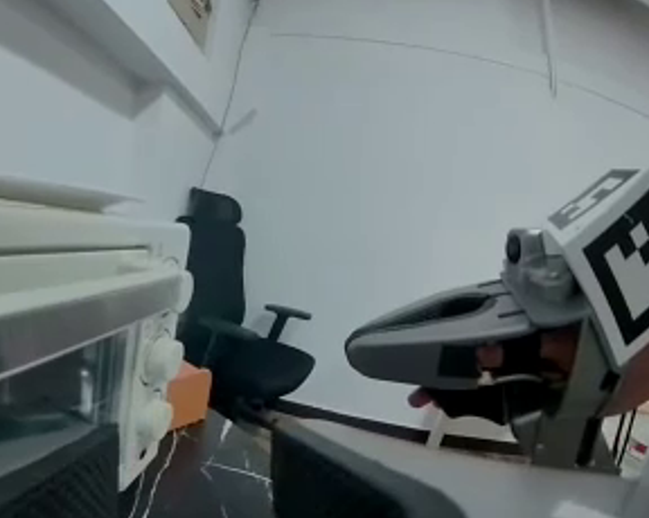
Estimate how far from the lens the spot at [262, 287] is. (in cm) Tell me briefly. The estimated depth of the spot at [262, 287] from the camera is 180 cm.
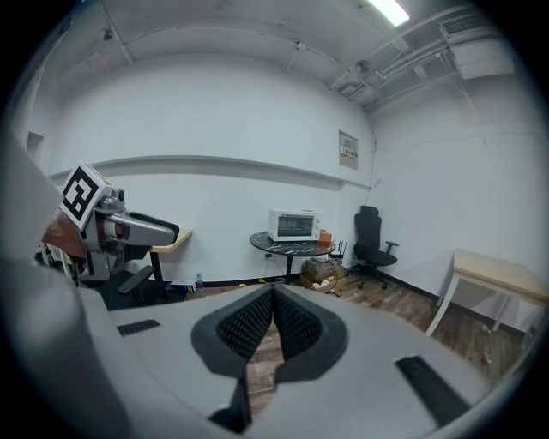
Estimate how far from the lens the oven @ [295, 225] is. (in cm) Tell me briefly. The estimated depth of the oven @ [295, 225] from the camera is 106 cm.
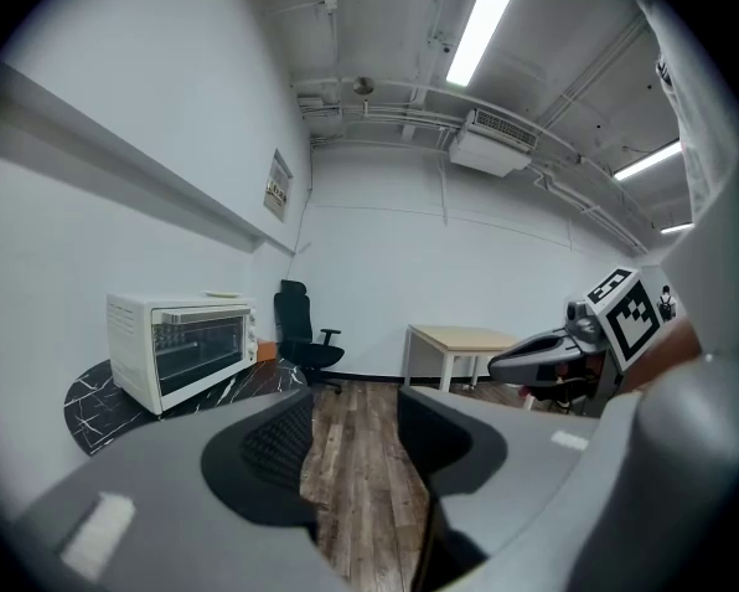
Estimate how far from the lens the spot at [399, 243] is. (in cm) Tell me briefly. The estimated depth of the spot at [399, 243] from the camera is 219 cm.
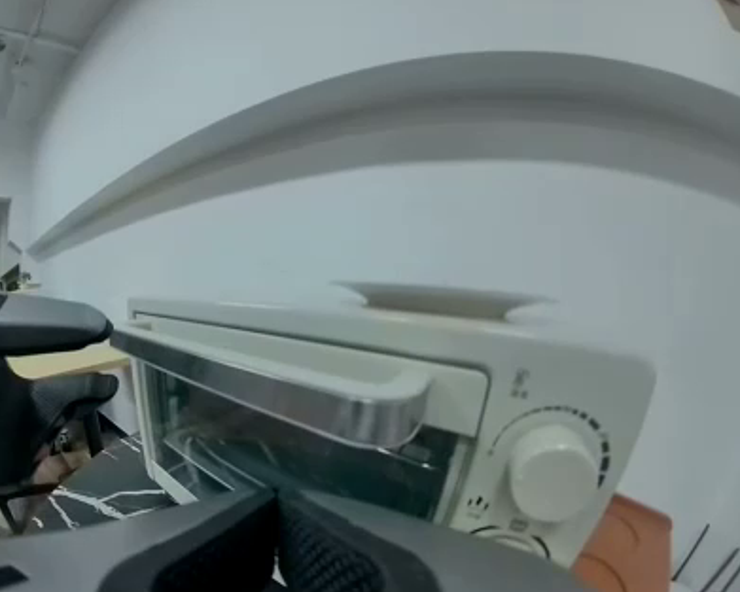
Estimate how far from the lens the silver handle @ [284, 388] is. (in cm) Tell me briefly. The estimated depth of the silver handle @ [284, 388] from the camera is 11 cm.
